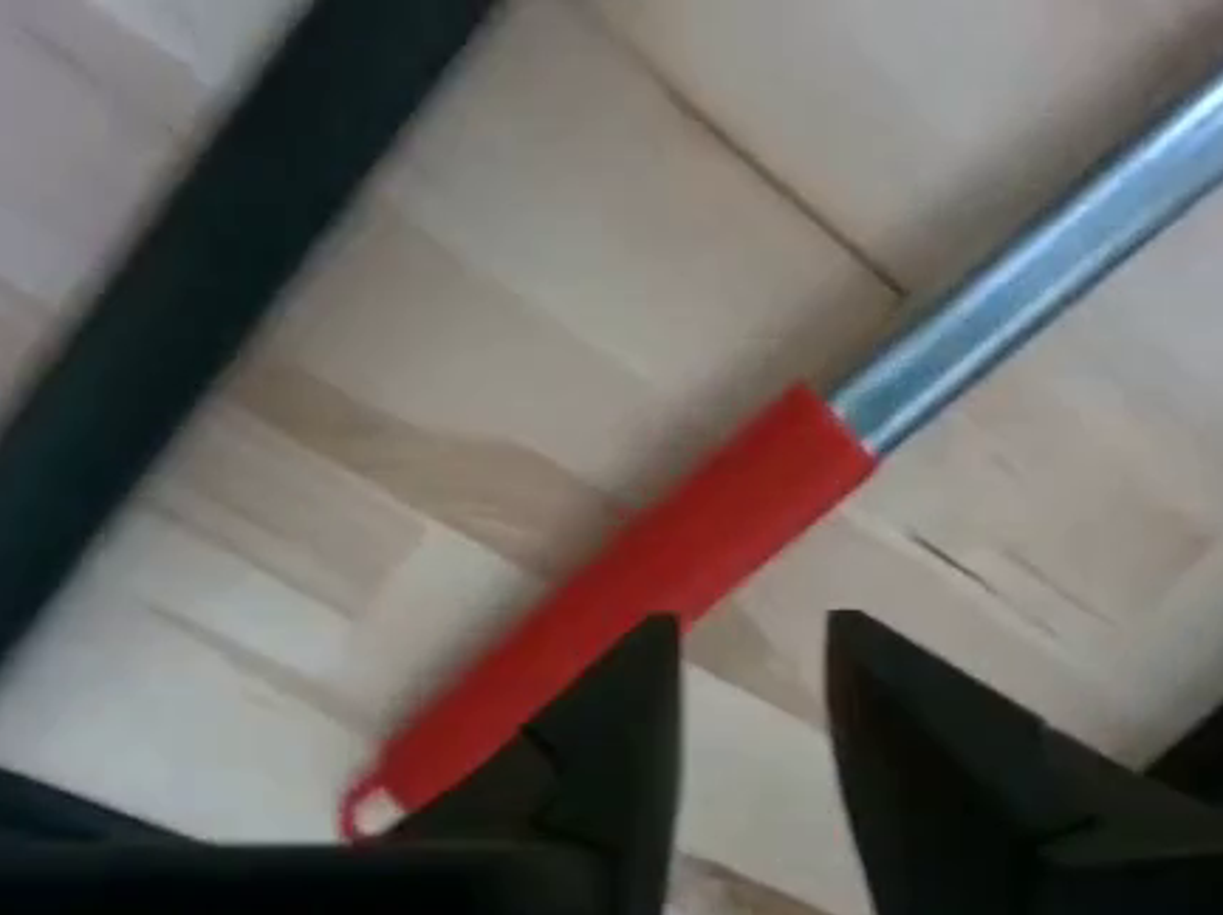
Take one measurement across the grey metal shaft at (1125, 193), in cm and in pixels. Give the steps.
True size ≈ 1.4 cm
Edge pixels: (1105, 168), (1157, 232)
Size in the image = √((1157 - 1105)² + (232 - 168)²) = 82 px
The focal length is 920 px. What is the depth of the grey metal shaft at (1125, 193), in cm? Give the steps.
Depth = focal length · true size / size in the image = 920 · 1.4 / 82 = 15.7 cm
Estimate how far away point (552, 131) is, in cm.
14.0
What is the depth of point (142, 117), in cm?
13.3
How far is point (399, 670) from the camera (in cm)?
18.3
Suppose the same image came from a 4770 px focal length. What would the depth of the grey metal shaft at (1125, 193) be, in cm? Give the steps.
Depth = focal length · true size / size in the image = 4770 · 1.4 / 82 = 81.4 cm
